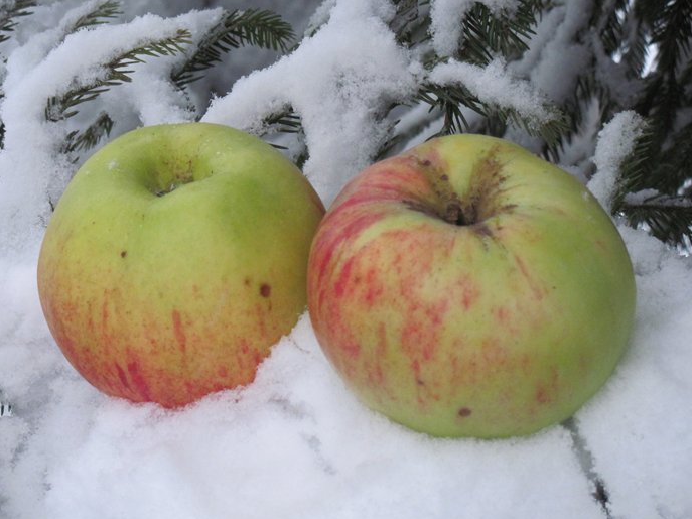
the apple near (471,289) distance to camera:
309 mm
the point at (370,229) distance to camera:
324 mm
the point at (316,124) camera range:
402 mm
the point at (358,23) depth from viewpoint:
406 mm
measured depth of the point at (384,3):
418 mm
3D dist the apple near (471,289) to the point at (370,229):
32 mm
distance between the point at (384,3) and the point at (358,23):
18 mm
